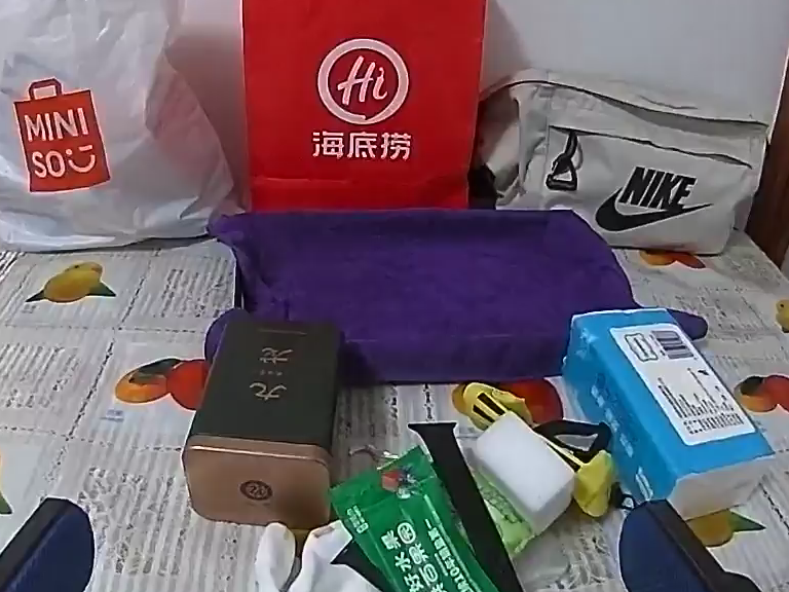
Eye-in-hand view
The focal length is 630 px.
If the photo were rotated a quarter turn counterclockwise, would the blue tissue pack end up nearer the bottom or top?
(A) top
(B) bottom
A
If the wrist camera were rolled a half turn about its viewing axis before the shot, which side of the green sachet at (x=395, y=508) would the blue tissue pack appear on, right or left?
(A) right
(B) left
B
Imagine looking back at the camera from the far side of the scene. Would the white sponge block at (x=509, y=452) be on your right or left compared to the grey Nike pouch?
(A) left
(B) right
B
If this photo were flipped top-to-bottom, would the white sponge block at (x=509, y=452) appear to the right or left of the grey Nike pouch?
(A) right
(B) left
B
